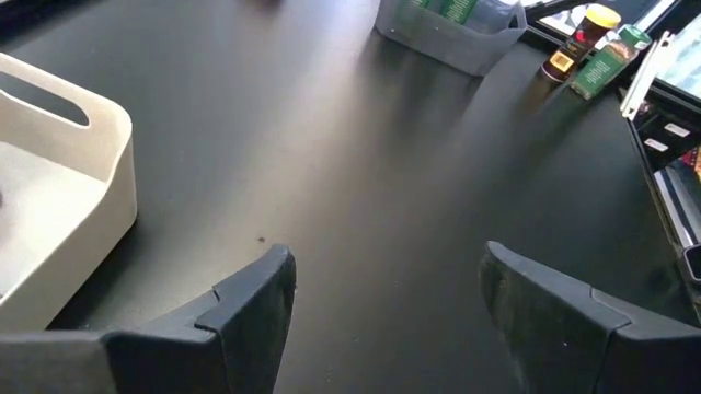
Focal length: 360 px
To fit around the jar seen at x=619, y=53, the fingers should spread 4.4 centimetres.
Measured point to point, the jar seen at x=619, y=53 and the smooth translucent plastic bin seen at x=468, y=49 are 25.4 centimetres apart.
